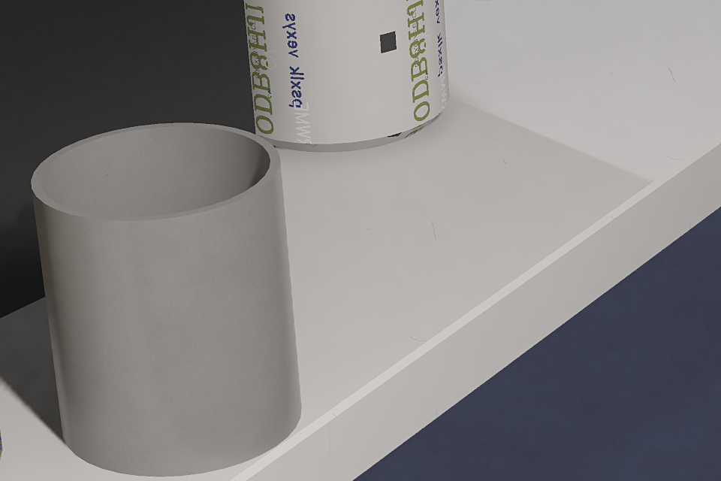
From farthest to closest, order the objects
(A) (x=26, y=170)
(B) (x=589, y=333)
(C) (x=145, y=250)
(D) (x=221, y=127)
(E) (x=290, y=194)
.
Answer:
(B) (x=589, y=333), (E) (x=290, y=194), (A) (x=26, y=170), (D) (x=221, y=127), (C) (x=145, y=250)

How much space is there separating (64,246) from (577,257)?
23.0cm

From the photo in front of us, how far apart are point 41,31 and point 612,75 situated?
0.923 feet

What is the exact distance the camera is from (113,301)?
0.844m

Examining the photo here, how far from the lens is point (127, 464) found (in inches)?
34.14

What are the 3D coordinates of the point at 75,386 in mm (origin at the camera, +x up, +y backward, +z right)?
(-45, -868, -87)

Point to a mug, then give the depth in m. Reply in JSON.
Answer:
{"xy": [169, 297], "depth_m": 0.841}

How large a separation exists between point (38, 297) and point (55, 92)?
7.3cm

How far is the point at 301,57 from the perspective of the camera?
1.073m

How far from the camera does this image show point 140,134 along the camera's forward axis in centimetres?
89.7

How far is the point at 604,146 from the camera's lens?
108.1cm

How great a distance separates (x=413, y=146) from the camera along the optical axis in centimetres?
109.4

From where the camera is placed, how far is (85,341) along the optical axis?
856 millimetres

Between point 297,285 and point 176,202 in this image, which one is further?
point 297,285

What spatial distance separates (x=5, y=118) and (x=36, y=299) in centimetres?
6.9

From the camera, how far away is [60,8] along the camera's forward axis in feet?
3.165

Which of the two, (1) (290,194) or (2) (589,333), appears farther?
(2) (589,333)

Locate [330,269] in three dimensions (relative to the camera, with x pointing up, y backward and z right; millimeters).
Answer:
(-10, -995, -11)
